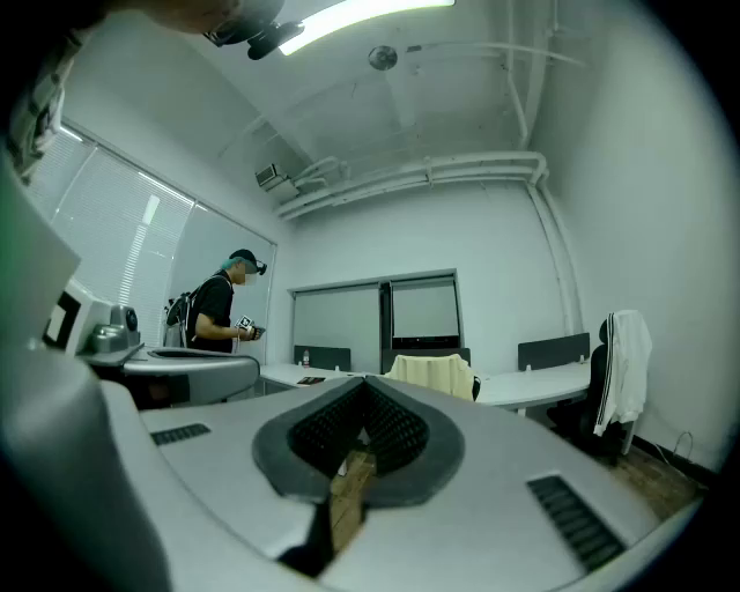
what depth is the spot at pixel (379,355) at
[cm]

182 cm

From this vantage point, how far off is the yellow garment at (433,376), in cm?

69 cm

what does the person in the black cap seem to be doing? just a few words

standing and handling a handheld device

how far apart the spot at pixel (436,217) and the yellow garment at (433,376)
[cm]

167 cm

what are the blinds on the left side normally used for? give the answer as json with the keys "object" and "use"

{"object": "blinds", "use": "blocking light and giving privacy"}

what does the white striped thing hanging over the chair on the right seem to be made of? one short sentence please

it seems to be made of fabric.

